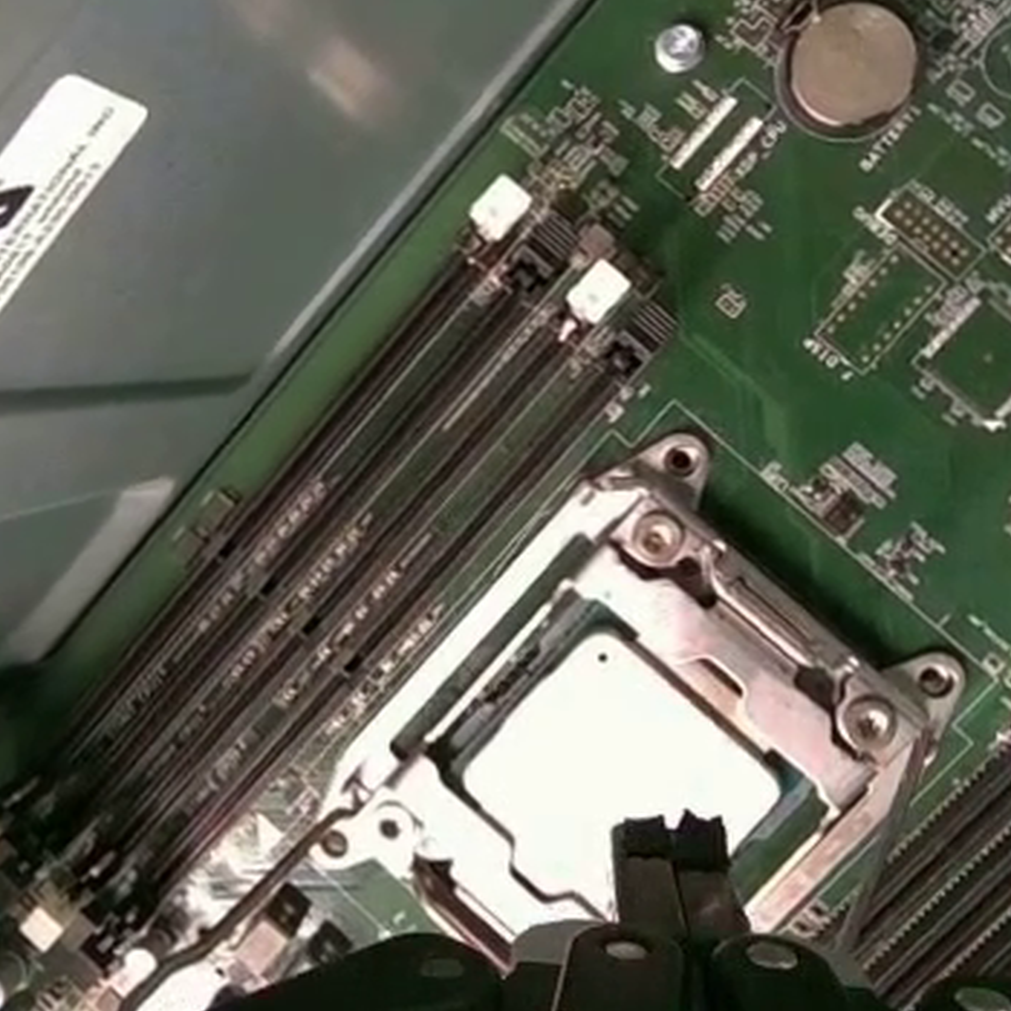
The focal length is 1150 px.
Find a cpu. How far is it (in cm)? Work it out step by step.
Pixel: (622, 752)
Opposite edges: (523, 874), (697, 706)
Apparent span = sqrt((697 - 523)^2 + (874 - 706)^2) = 242 px
Physical span ≈ 4.2 cm
Depth = focal length * physical span / apparent span = 1150 * 4.2 / 242 = 20.0 cm
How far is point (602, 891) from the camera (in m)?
0.193
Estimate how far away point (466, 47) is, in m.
0.164
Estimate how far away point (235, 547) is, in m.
0.202
